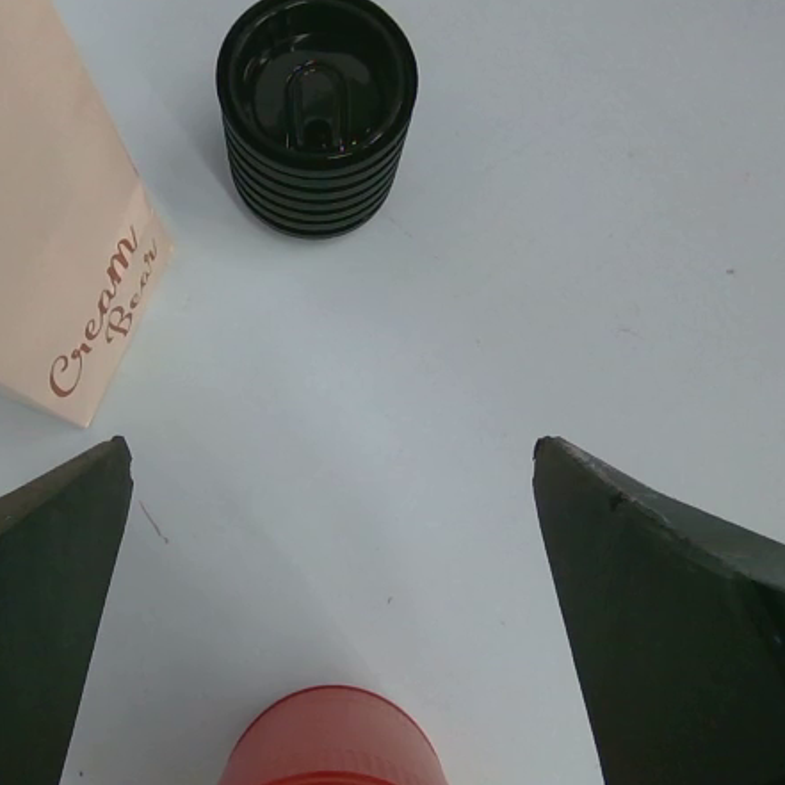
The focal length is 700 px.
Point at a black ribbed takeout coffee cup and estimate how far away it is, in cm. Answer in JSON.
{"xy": [317, 70], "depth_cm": 32.8}
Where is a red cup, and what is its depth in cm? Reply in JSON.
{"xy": [328, 741], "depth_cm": 23.2}
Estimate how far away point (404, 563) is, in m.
0.345
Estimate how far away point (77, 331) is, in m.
0.309
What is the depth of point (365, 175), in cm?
32.5
